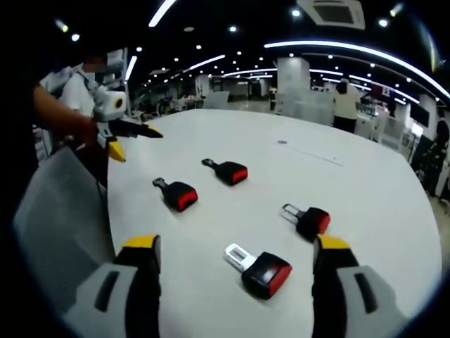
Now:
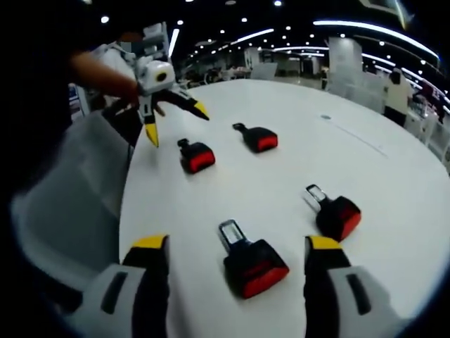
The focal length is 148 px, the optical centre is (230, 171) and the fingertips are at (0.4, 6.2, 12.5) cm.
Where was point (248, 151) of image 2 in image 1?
[223, 185]
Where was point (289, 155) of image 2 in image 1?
[259, 184]
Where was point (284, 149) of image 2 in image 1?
[253, 179]
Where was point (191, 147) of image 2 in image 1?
[171, 186]
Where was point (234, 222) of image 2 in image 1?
[236, 245]
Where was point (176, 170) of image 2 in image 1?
[161, 209]
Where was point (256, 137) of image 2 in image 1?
[229, 172]
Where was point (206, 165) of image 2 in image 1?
[191, 203]
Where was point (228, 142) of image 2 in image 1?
[202, 178]
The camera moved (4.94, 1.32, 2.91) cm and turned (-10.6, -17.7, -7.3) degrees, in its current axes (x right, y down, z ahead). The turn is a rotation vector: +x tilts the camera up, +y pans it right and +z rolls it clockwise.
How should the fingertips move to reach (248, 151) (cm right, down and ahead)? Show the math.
Same point in image 1: (223, 185)
Lens distortion: small
Corrected for the turn = (223, 185) rotated by (10.6, 17.7, 7.3) degrees = (270, 159)
Shift in x = 270 - 248 = 22 px
Pixels from centre = 270 - 230 = 40 px
Depth = (focal length · move right - pixels from centre · move ahead) / shift = (148 · 4.94 - 40 · 2.91) / 22 = (731.12 - 116.4) / 22 = 614.72 / 22 = 27.9 cm
Right of the camera = (x - centre x) · depth / focal length = (248 - 230) · 27.9 / 148 = 3.4 cm
Down from the camera = (y - centre y) · depth / focal length = (151 - 171) · 27.9 / 148 = -3.8 cm
Offset = (right, down, depth) - fingertips = (3.4, -3.8, 27.9) - (0.4, 6.2, 12.5) = (3.0, -10.0, 15.4) cm
Between the fingers? no
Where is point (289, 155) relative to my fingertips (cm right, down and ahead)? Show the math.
Same point in image 1: (259, 184)
Lens distortion: too large to triangulate
Depth by eye ≈ 25.9 cm
Right of the camera ≈ 11.0 cm
Down from the camera ≈ -2.9 cm
Offset = (right, down, depth) - fingertips = (11.0, -2.9, 25.9) - (0.4, 6.2, 12.5) = (10.6, -9.1, 13.4) cm
Between the fingers? no
